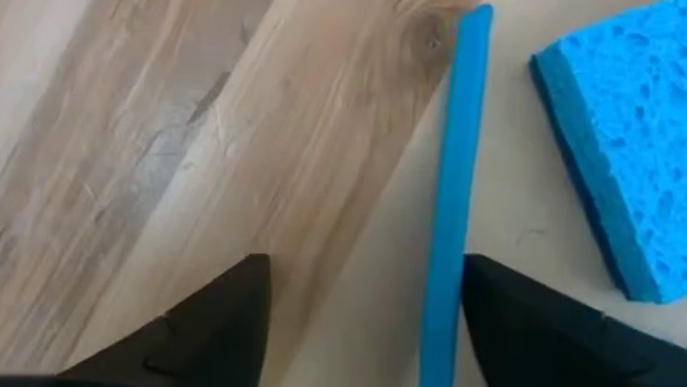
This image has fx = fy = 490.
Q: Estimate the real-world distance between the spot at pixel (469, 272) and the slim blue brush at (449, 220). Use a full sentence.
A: The spot at pixel (469, 272) and the slim blue brush at (449, 220) are 1.1 cm apart.
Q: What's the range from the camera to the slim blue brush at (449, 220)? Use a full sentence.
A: Relative to the camera, the slim blue brush at (449, 220) sits at a depth of 10.4 cm.
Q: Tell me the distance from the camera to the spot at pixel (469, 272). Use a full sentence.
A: The spot at pixel (469, 272) lies at roughly 10.2 cm from the camera.
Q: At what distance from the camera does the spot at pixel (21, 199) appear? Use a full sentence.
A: Along the camera's viewing axis, the spot at pixel (21, 199) is 10.2 cm out.
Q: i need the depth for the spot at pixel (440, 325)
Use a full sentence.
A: The spot at pixel (440, 325) appears at a camera distance of 9.8 cm.
